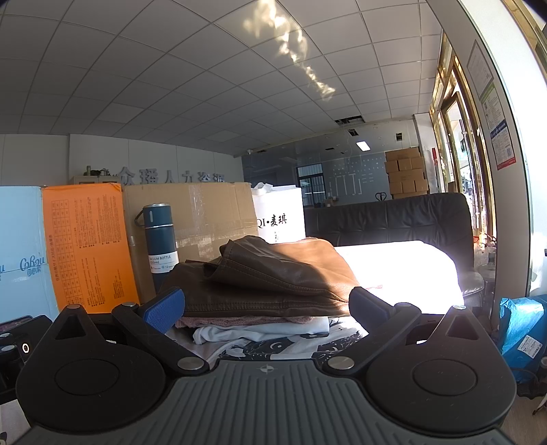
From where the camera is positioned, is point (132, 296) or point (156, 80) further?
point (156, 80)

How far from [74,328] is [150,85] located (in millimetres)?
3188

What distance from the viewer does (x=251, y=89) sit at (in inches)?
119.50

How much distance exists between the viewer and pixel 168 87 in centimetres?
260.2

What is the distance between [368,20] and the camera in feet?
5.378

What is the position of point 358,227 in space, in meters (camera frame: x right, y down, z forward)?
(0.671, -0.001, 1.760)

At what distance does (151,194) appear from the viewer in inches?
21.38

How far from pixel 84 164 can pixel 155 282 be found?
12.747 feet

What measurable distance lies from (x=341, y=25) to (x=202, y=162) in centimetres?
409.6

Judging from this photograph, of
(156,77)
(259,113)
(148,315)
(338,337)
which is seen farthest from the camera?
(259,113)

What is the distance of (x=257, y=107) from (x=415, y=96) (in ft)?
8.608

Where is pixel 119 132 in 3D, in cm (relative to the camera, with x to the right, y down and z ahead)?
(-238.6, -155.0, 349.0)

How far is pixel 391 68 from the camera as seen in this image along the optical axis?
2.511 metres

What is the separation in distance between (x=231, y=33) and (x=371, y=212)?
1975 millimetres

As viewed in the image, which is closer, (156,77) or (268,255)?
(268,255)

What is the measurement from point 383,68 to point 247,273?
11.184 ft

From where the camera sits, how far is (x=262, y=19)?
1.670 meters

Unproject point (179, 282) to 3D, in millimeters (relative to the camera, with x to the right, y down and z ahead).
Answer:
(-106, 68, 300)

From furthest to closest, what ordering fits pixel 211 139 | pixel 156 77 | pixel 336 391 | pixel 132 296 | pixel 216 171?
pixel 216 171 → pixel 211 139 → pixel 156 77 → pixel 132 296 → pixel 336 391

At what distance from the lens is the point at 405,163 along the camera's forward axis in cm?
340.4

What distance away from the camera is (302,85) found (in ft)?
9.985

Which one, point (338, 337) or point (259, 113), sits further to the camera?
point (259, 113)

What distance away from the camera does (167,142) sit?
14.735 feet
